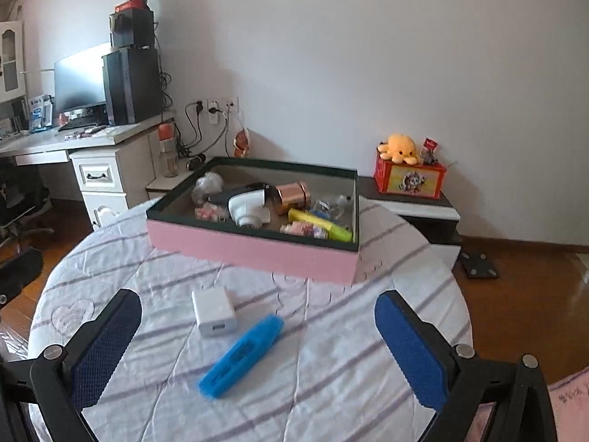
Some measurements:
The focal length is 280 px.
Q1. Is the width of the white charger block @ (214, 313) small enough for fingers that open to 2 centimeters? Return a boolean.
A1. False

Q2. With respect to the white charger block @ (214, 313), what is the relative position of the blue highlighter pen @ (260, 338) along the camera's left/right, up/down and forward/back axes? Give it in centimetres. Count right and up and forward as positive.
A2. (4.4, -1.6, -2.1)

